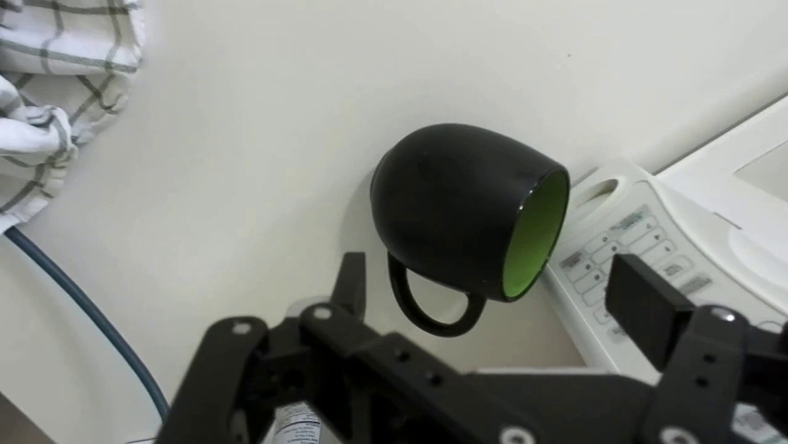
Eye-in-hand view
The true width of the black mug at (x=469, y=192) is 12 cm.
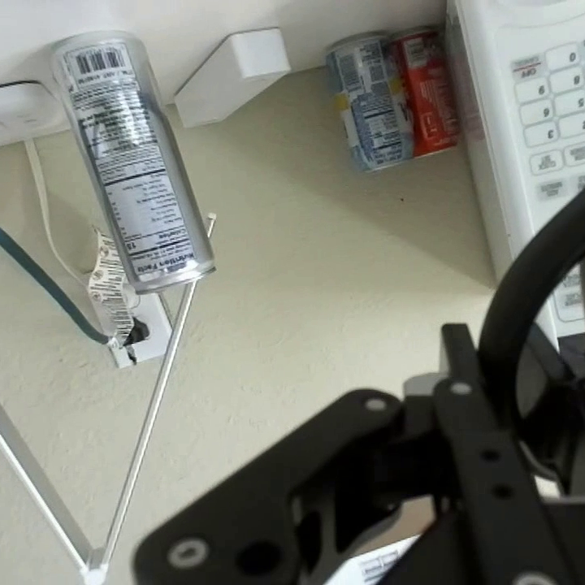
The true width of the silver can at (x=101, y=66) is 5 cm.
